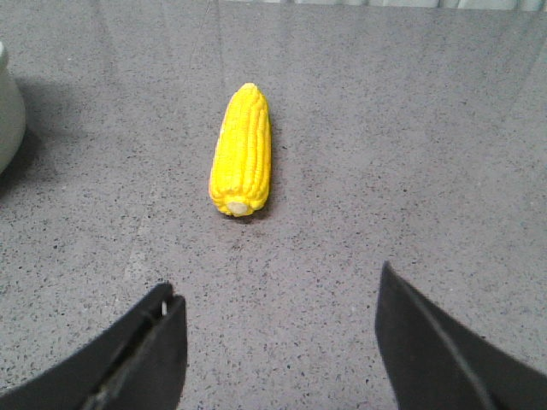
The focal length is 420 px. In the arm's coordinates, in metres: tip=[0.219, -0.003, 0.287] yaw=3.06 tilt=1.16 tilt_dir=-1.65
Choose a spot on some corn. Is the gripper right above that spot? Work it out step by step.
Corn: pixel (241, 153)
Spot straight below the gripper: below the image
Gap right in the image: about -0.031 m
Gap up in the image: about 0.224 m
Image right, in the arm's axes = (cos(yaw), sin(yaw)) = (cos(3.06), sin(3.06)) = (-0.997, 0.082)
Image up, in the arm's axes = (-sin(yaw), cos(yaw)) = (-0.082, -0.997)
Move = gap right * image right + gap up * image up = -0.031 * (-0.997, 0.082) + 0.224 * (-0.082, -0.997) = (0.013, -0.226) m
Goal = tip + move = (0.219, -0.003) + (0.013, -0.226) = (0.232, -0.229) m
Distance to move = sqrt(0.013^2 + (-0.226)^2) = 0.226 m
Lined up (within 0.02 m)? 0.226 >= 0.02, so no
